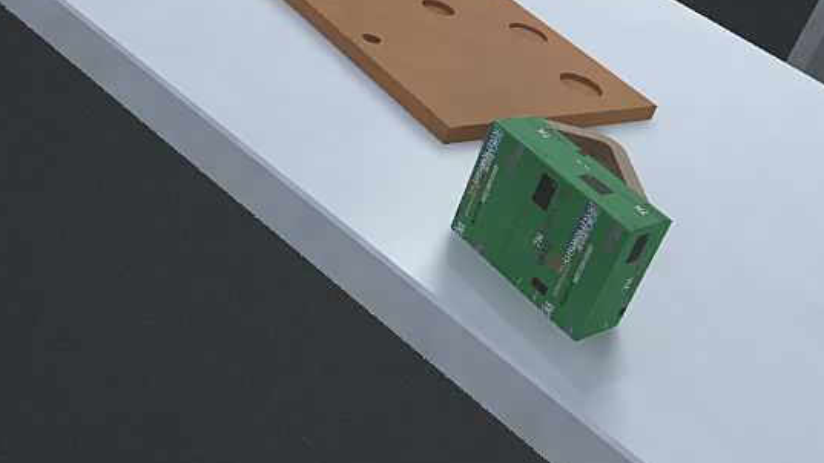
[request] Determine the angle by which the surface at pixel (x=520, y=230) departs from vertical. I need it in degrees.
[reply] 0°
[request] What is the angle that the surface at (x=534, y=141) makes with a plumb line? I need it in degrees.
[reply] 89°
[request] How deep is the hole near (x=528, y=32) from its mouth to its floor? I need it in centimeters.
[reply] 0.3 centimeters
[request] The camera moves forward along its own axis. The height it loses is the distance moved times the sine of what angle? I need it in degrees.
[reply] 32°
